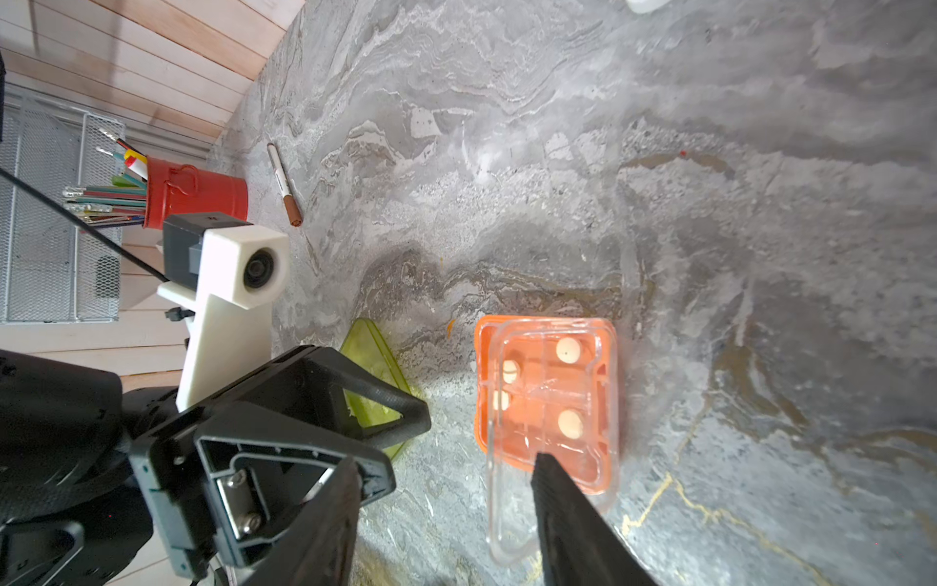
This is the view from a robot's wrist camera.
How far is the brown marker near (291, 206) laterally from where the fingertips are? 18.2 cm left
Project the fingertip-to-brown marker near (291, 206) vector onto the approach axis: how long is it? Approx. 30.7 cm
